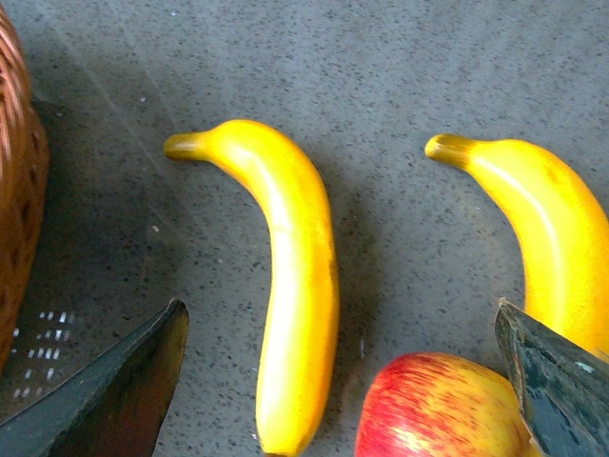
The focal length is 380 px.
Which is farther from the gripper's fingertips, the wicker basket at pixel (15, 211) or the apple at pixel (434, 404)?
the wicker basket

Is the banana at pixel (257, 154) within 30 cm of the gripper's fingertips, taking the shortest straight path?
yes

